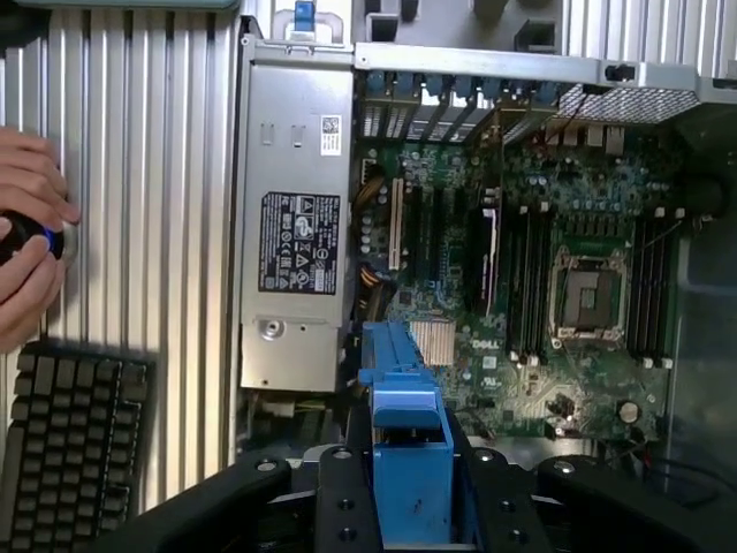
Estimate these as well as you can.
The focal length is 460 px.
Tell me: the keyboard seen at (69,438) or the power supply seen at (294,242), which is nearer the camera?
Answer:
The power supply.
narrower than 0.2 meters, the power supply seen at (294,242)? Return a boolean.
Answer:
true
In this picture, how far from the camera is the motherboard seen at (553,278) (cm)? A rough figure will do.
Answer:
Roughly 45 centimeters from the viewpoint.
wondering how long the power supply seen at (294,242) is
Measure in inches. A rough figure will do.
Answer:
Looks like 8 inches.
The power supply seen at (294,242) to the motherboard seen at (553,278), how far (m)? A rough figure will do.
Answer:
About 0.28 meters, straight-line.
